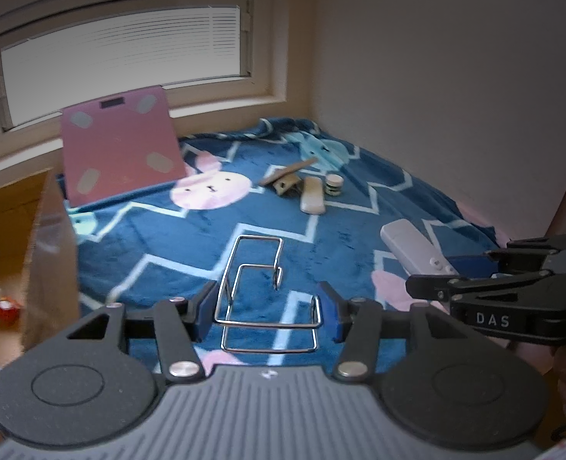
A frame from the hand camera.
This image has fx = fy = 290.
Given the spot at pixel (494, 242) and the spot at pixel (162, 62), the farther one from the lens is the spot at pixel (162, 62).
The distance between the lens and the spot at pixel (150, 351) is 26.3 cm.
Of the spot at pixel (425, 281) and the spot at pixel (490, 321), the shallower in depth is the spot at pixel (490, 321).
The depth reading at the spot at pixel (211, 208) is 47.8 cm.
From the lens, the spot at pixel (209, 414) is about 4.7 cm away.
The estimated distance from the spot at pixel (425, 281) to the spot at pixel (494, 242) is 37.6 cm.
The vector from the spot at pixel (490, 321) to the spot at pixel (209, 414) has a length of 13.5 cm.
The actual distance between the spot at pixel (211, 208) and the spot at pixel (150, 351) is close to 27.3 cm.
